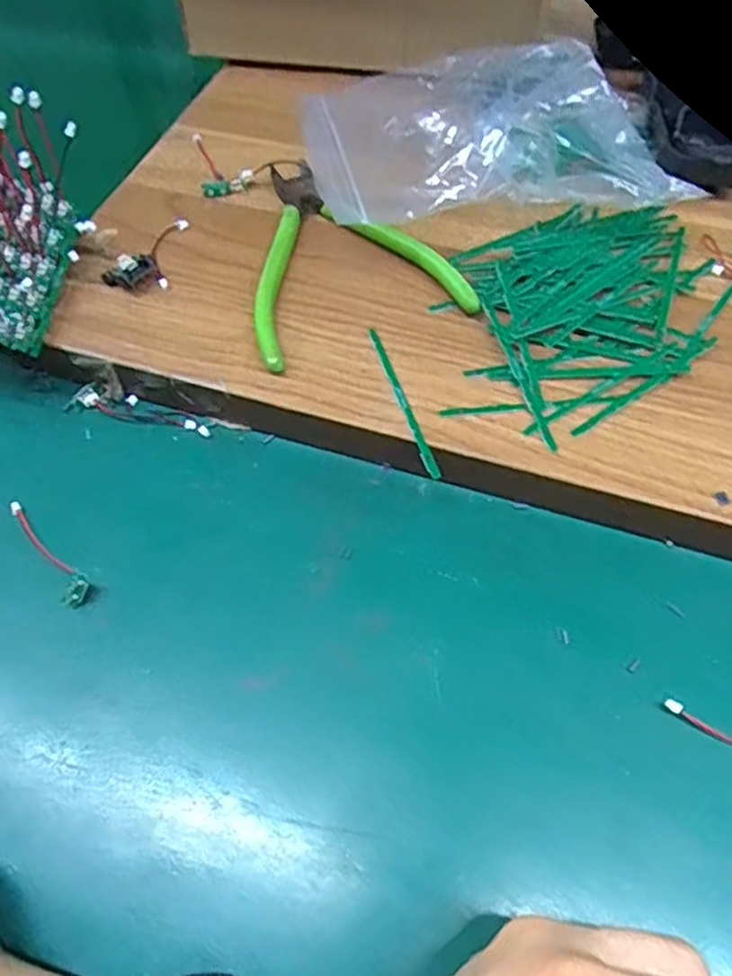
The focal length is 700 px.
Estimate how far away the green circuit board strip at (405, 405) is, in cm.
31.0
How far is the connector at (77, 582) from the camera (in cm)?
30.5
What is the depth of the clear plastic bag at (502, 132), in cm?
36.2
